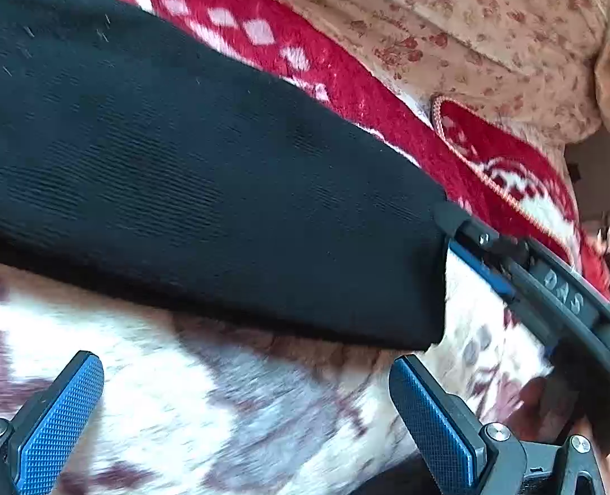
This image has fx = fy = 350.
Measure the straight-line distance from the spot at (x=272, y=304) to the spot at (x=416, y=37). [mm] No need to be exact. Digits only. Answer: 465
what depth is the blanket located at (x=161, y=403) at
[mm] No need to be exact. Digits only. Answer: 118
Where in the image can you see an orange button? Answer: orange button not found
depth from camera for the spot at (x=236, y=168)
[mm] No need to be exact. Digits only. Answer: 140
